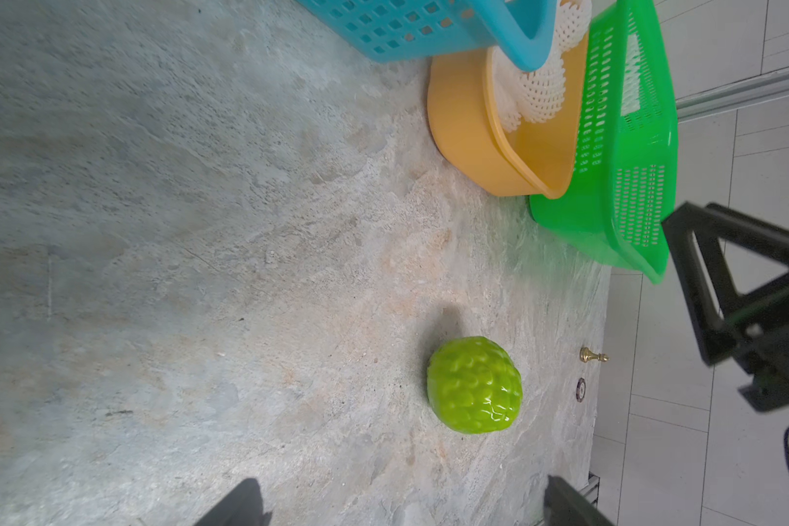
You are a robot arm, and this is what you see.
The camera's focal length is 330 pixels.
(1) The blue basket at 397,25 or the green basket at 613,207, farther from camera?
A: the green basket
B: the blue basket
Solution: A
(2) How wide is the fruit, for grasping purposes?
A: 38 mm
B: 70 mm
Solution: B
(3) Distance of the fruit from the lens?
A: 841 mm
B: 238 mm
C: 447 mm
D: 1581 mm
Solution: B
